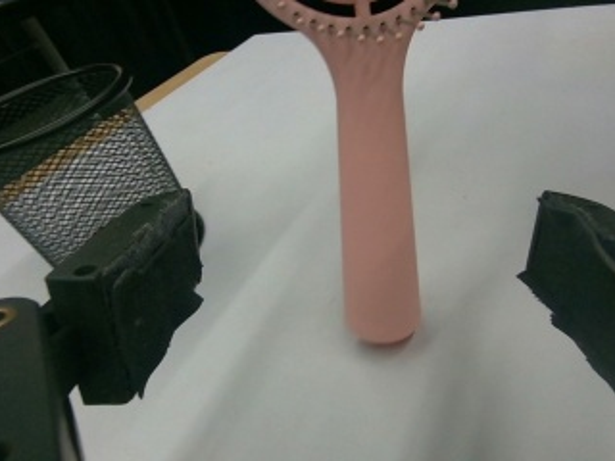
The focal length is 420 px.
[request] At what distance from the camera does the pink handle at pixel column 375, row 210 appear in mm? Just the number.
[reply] 137
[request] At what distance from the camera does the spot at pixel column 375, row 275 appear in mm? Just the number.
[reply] 147
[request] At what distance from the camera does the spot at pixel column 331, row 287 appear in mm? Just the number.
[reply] 205
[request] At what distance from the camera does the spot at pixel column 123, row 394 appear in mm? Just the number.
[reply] 76
